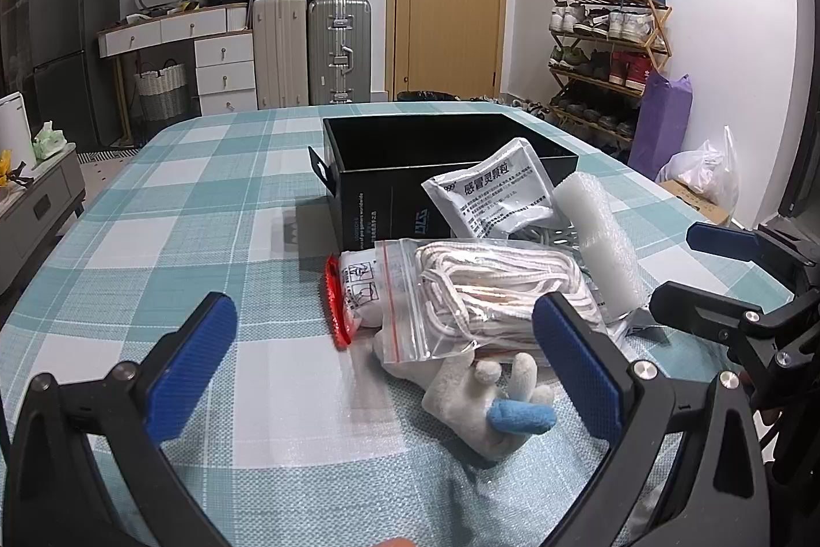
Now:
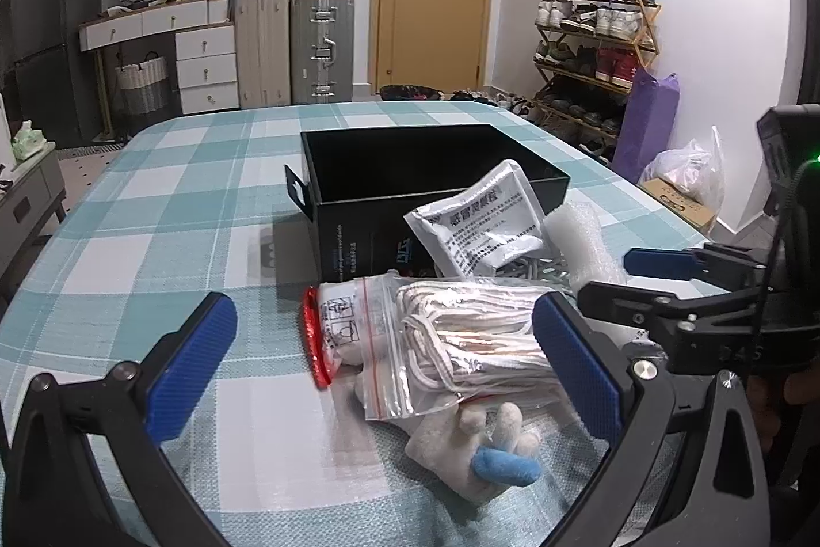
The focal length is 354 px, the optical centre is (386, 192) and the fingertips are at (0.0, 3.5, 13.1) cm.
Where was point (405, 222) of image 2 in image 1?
[423, 189]
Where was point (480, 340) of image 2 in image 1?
[494, 293]
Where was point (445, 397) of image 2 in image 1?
[461, 345]
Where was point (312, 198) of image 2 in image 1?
[334, 171]
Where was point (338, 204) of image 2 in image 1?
[360, 172]
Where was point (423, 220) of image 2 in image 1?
[439, 187]
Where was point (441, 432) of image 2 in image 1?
[457, 381]
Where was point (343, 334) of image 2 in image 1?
[363, 294]
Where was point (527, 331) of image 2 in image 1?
[541, 291]
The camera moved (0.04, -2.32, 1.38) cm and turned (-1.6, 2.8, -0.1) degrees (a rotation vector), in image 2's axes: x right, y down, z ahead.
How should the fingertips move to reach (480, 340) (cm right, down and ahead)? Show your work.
In image 1: (494, 293)
Lens distortion: too large to triangulate
Depth by eye ≈ 14.4 cm
Right of the camera ≈ 4.2 cm
Down from the camera ≈ 6.6 cm
Offset = (right, down, depth) - fingertips = (4.2, 6.6, 14.4) - (0.0, 3.5, 13.1) = (4.2, 3.1, 1.3) cm
Between the fingers? no
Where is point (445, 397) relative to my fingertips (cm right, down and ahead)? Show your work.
In image 1: (461, 345)
Lens distortion: too large to triangulate
Depth by eye ≈ 12.2 cm
Right of the camera ≈ 2.4 cm
Down from the camera ≈ 8.1 cm
Offset = (right, down, depth) - fingertips = (2.4, 8.1, 12.2) - (0.0, 3.5, 13.1) = (2.4, 4.6, -0.9) cm
Between the fingers? no
